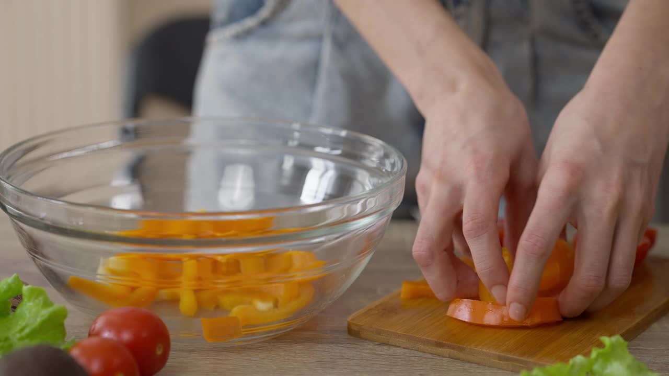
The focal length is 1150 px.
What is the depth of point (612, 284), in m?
0.70
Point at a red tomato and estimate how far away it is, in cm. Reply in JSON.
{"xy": [136, 336], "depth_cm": 61.0}
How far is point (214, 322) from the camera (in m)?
0.66
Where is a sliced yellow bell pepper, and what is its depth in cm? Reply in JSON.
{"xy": [276, 313], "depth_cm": 67.3}
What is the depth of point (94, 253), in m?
0.65
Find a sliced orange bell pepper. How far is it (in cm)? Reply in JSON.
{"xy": [501, 312], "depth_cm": 70.0}
